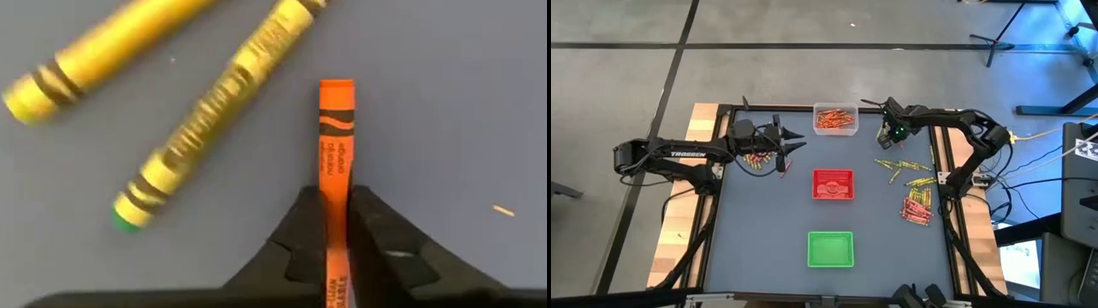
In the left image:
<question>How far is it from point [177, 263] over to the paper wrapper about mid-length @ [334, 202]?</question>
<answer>4.3 centimetres</answer>
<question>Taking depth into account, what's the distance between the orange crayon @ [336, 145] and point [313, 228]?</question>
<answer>2.5 centimetres</answer>
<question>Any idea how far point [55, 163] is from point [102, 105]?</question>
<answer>1.8 centimetres</answer>
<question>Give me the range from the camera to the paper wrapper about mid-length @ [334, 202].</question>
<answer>9.9 centimetres</answer>
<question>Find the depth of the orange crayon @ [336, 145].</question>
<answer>9.7 centimetres</answer>
